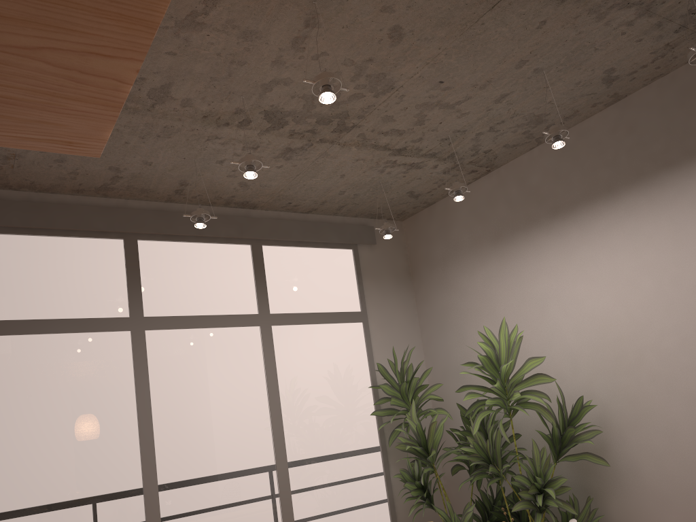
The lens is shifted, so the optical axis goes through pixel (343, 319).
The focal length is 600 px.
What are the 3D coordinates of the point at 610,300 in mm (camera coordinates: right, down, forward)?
(1821, -131, 4091)

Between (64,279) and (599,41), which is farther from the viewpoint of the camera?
(64,279)

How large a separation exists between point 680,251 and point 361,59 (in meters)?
2.26

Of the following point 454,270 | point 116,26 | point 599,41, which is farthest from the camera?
point 454,270

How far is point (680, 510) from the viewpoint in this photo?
3.74m

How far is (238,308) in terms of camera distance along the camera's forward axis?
15.8ft

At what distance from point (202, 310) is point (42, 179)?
4.65 feet

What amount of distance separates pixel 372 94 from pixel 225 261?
194 cm

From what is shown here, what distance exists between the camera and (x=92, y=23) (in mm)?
1477

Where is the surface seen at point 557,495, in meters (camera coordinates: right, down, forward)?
(1.37, 1.13, 3.85)

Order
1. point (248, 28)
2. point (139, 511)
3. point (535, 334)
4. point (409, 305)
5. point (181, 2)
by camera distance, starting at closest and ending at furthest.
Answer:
point (181, 2), point (248, 28), point (139, 511), point (535, 334), point (409, 305)

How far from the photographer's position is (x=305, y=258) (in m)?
5.24

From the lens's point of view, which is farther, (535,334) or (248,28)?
(535,334)

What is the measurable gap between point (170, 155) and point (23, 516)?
8.09 feet

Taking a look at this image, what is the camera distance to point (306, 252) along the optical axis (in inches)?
207

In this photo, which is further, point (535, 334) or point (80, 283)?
point (535, 334)

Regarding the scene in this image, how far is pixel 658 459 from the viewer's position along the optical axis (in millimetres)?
3842

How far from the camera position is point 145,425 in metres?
4.24

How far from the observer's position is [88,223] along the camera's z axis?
14.0 ft

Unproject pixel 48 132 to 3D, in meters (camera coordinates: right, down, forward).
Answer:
(-0.96, -0.61, 1.95)

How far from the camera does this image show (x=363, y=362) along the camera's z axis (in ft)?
17.6

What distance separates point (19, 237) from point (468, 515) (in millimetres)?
3658

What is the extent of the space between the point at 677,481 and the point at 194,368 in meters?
3.36
